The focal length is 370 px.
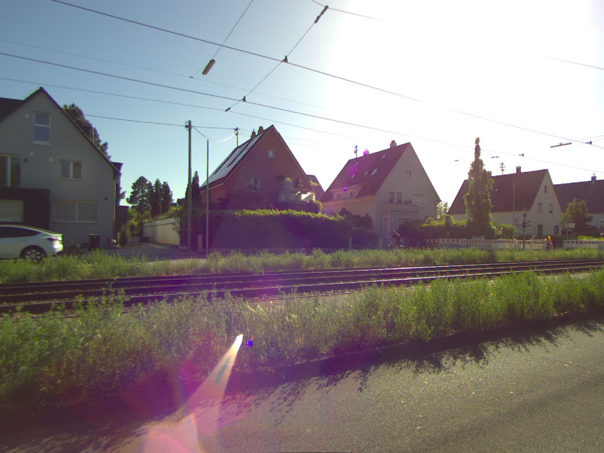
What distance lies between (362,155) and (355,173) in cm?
356

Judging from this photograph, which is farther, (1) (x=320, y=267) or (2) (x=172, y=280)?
(1) (x=320, y=267)

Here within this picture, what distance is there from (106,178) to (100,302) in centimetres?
2191

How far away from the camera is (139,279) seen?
11.4m

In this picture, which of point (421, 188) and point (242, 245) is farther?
point (421, 188)

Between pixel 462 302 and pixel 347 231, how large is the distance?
95.0ft

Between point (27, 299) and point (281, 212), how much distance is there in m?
18.9

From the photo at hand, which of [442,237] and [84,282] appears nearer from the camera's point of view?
[84,282]

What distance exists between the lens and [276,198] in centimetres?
3289

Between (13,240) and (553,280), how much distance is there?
19.7 metres

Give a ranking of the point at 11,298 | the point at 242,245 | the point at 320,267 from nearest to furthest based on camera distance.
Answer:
the point at 11,298, the point at 320,267, the point at 242,245

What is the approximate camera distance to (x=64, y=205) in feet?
83.9

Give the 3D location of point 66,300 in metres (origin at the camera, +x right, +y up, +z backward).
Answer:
(-5.28, -1.60, -8.53)

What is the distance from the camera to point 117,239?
29.4m

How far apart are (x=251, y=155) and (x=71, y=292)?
23.5 m

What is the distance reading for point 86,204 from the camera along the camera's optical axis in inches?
1032

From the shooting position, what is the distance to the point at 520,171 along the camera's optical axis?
56067mm

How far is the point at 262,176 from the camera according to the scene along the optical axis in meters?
32.3

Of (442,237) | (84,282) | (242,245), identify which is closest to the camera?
(84,282)

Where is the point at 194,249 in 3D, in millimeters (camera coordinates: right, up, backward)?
(-6900, -1441, -24199)

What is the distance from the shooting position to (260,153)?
3230 cm

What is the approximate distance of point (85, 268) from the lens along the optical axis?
37.0ft

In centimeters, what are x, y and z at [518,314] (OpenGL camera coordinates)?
(350, -137, -588)
